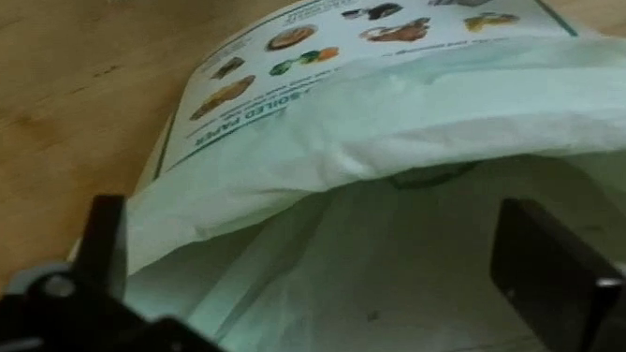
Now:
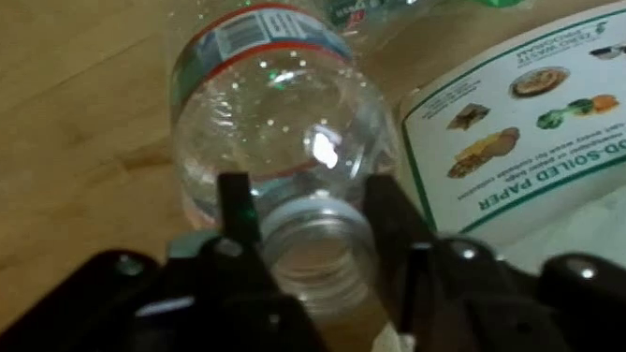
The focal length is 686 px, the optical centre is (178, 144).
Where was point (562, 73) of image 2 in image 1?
[311, 30]
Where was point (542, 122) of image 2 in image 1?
[274, 70]
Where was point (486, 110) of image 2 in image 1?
[241, 62]
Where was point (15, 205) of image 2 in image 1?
out of view
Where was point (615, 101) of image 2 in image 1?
[336, 52]
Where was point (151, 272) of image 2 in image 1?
on the gripper
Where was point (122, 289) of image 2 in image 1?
on the gripper
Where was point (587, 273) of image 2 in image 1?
on the gripper
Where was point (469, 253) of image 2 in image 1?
on the gripper
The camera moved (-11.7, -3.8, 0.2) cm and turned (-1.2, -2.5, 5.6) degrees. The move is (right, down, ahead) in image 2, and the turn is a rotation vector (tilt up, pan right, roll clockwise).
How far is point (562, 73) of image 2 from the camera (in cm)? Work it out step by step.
Same point in image 1: (311, 30)
Lens distortion: small
With the camera's turn undone = (311, 30) rotated by (1.2, 2.5, -5.6) degrees = (330, 0)
Parallax in x = 330 − 562 = -232 px
Pixels from centre = 330 − 178 = 152 px
Depth = (focal length × move right − pixels from centre × move ahead) / parallax = (686 × (-11.7) − 152 × 0.2) / (-232) = (-8026.2 − 30.4) / (-232) = -8056.6 / (-232) = 34.7 cm
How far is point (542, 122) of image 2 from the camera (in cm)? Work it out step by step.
Same point in image 1: (274, 70)
Lens distortion: small
With the camera's turn undone = (274, 70) rotated by (1.2, 2.5, -5.6) degrees = (296, 44)
Parallax in x = 296 − 542 = -246 px
Pixels from centre = 296 − 178 = 118 px
Depth = (focal length × move right − pixels from centre × move ahead) / parallax = (686 × (-11.7) − 118 × 0.2) / (-246) = (-8026.2 − 23.6) / (-246) = -8049.8 / (-246) = 32.7 cm
